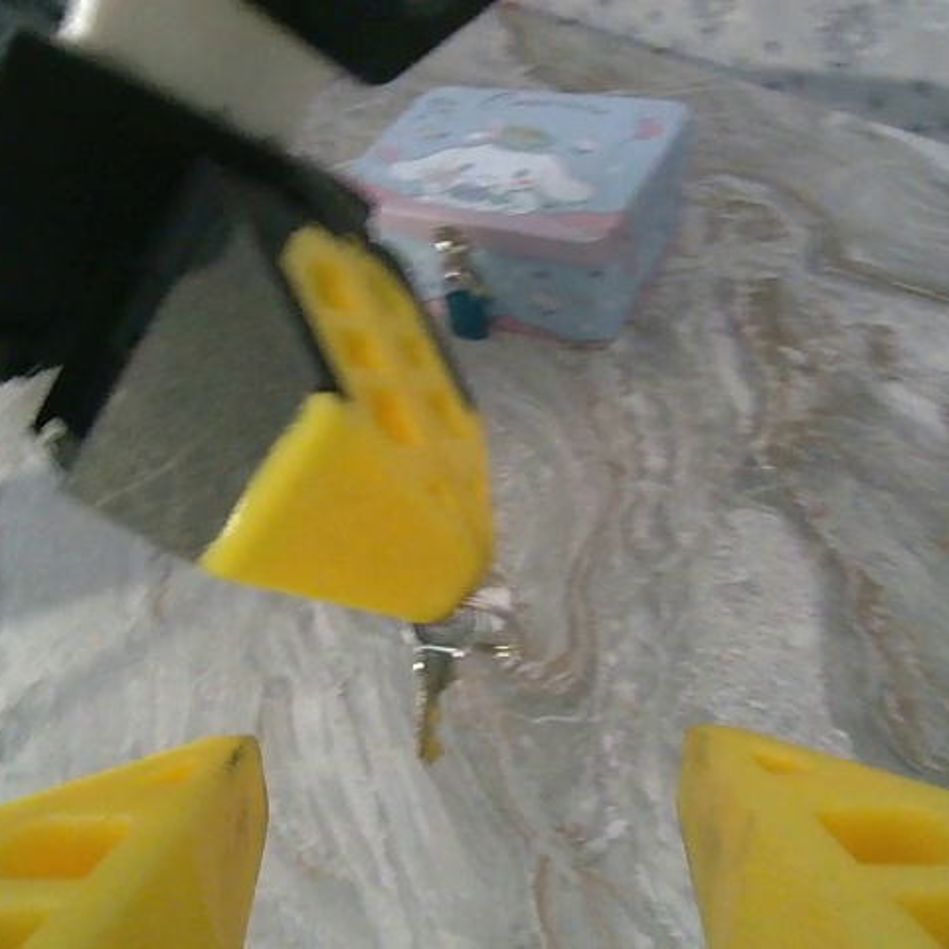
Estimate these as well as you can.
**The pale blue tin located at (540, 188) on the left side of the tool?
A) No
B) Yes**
A

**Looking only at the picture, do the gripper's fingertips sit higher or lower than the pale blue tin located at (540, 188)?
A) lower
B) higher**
A

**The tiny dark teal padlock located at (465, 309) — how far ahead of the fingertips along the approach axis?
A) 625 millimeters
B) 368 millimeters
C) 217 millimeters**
B

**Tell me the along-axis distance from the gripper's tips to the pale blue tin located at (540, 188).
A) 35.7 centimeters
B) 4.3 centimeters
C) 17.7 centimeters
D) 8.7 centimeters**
A

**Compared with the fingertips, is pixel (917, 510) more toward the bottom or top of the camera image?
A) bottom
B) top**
B

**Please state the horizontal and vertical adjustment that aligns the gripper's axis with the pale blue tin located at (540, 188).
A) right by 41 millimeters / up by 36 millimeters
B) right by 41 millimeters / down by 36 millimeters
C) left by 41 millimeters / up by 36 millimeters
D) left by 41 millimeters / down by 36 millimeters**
A

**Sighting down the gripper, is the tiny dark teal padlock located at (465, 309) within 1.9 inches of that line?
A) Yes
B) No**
A

